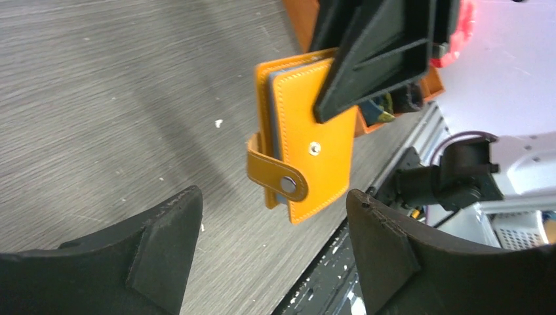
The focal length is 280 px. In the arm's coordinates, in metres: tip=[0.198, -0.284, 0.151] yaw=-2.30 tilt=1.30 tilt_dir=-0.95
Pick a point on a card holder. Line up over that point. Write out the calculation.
Card holder: pixel (299, 149)
Going straight down, the gripper lands at: (180, 220)
Error right in the picture: about 0.020 m
Error up in the picture: about 0.030 m
Picture right, in the arm's axes = (cos(yaw), sin(yaw)) = (cos(-2.30), sin(-2.30)) = (-0.666, -0.746)
Picture up, in the arm's axes = (-sin(yaw), cos(yaw)) = (0.746, -0.666)
Move = error right * picture right + error up * picture up = 0.020 * (-0.666, -0.746) + 0.030 * (0.746, -0.666) = (0.009, -0.035) m
New position = tip + move = (0.198, -0.284) + (0.009, -0.035) = (0.207, -0.319) m
Distance to move = sqrt(0.009^2 + (-0.035)^2) = 0.036 m
Lined up before the move (within 0.02 m)? 0.036 >= 0.02, so no
